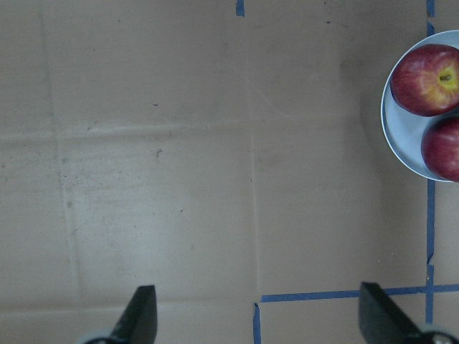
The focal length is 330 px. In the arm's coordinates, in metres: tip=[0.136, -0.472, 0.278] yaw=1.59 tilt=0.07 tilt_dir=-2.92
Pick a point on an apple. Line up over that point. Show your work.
Apple: pixel (424, 79)
Where the gripper would land: (243, 205)
Gap right in the picture ~ 0.193 m
Gap up in the picture ~ 0.143 m
Picture right, in the arm's axes = (cos(yaw), sin(yaw)) = (cos(1.59), sin(1.59)) = (-0.019, 1.000)
Picture up, in the arm's axes = (-sin(yaw), cos(yaw)) = (-1.000, -0.019)
Move = gap right * picture right + gap up * picture up = 0.193 * (-0.019, 1.000) + 0.143 * (-1.000, -0.019) = (-0.147, 0.190) m
New position = tip + move = (0.136, -0.472) + (-0.147, 0.190) = (-0.011, -0.282) m
Length of the move = sqrt((-0.147)**2 + 0.190**2) = 0.240 m
Already lined up (within 0.02 m)? 0.240 >= 0.02, so no
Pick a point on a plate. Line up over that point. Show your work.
Plate: pixel (404, 128)
Where the gripper would land: (243, 205)
Gap right in the picture ~ 0.203 m
Gap up in the picture ~ 0.096 m
Picture right, in the arm's axes = (cos(yaw), sin(yaw)) = (cos(1.59), sin(1.59)) = (-0.019, 1.000)
Picture up, in the arm's axes = (-sin(yaw), cos(yaw)) = (-1.000, -0.019)
Move = gap right * picture right + gap up * picture up = 0.203 * (-0.019, 1.000) + 0.096 * (-1.000, -0.019) = (-0.100, 0.201) m
New position = tip + move = (0.136, -0.472) + (-0.100, 0.201) = (0.036, -0.271) m
Length of the move = sqrt((-0.100)**2 + 0.201**2) = 0.225 m
Already lined up (within 0.02 m)? 0.225 >= 0.02, so no
